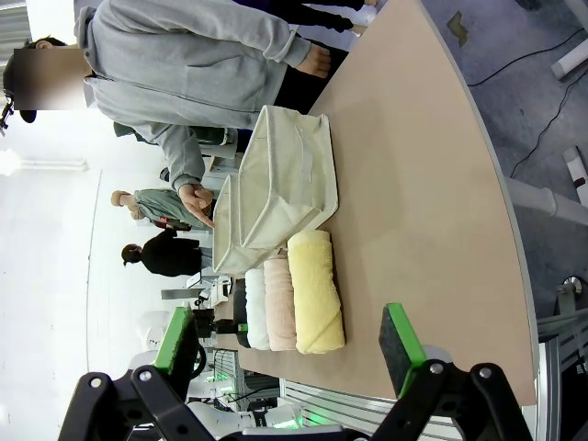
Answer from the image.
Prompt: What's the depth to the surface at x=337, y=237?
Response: 0.59 m

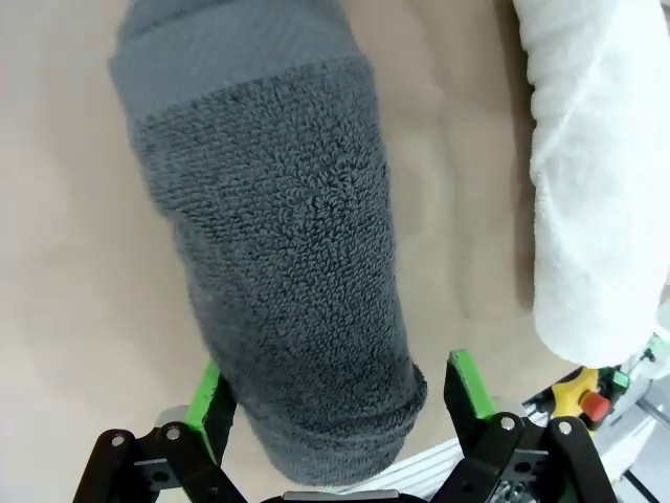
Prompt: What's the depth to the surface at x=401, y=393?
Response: 0.13 m

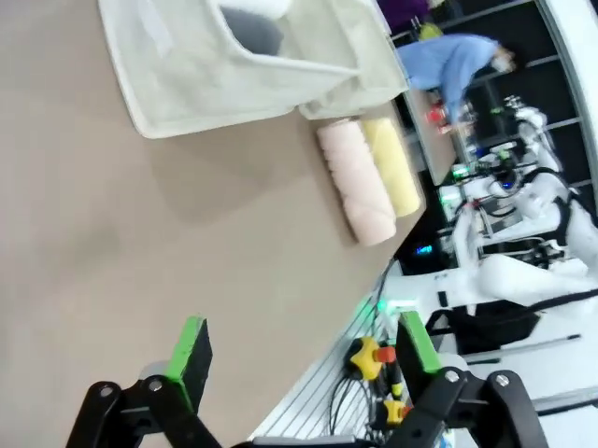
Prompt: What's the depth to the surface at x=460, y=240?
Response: 2.04 m

